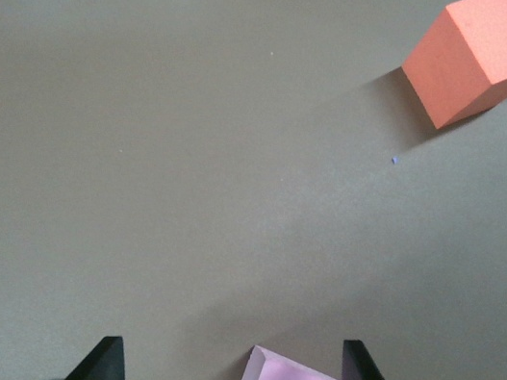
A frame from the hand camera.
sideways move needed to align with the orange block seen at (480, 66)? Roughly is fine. Just about 15 centimeters to the right.
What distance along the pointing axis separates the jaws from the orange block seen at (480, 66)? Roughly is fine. 8 centimeters along the approach axis.
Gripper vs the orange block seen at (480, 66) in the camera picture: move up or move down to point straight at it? Up, toward the orange block seen at (480, 66).
